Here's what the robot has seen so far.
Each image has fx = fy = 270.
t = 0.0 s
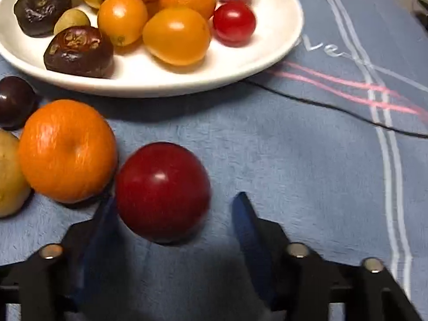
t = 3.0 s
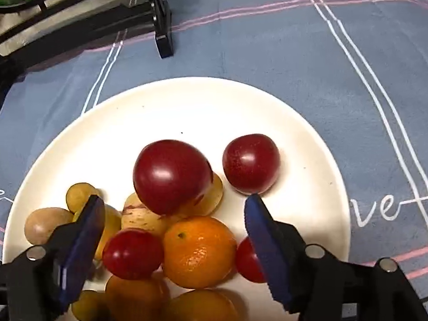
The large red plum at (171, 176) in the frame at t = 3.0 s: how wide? 4.0 centimeters
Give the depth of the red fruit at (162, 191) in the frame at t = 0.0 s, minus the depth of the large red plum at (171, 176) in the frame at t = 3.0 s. -3.3 centimeters
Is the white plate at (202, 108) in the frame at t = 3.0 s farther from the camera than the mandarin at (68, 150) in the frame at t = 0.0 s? yep
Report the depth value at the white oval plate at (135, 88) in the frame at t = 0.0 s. 12.2 centimeters
